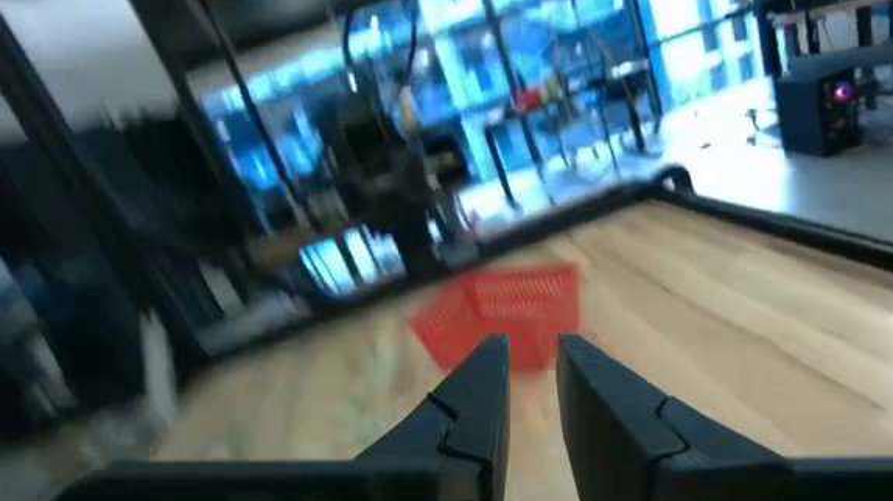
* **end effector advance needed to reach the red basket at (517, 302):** 40.5cm
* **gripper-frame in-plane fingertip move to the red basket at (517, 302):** right by 1.3cm and down by 16.5cm
